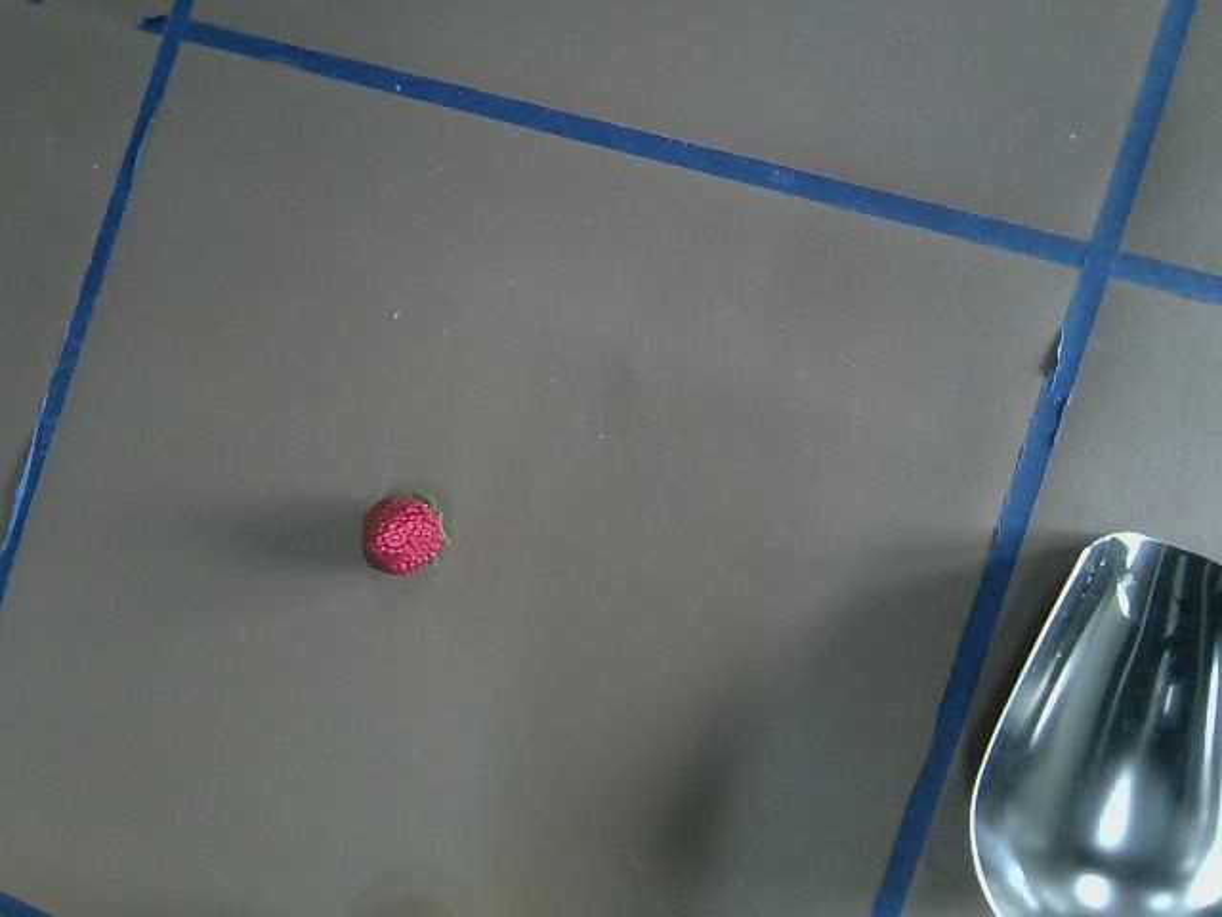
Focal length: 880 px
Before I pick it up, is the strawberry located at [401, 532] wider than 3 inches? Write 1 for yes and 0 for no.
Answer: 0
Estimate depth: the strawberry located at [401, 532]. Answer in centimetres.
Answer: 34.3 centimetres from the camera.
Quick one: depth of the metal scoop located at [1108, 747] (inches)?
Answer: The metal scoop located at [1108, 747] sits about 11.9 inches away.
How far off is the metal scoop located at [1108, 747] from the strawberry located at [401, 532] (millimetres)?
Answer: About 265 millimetres.
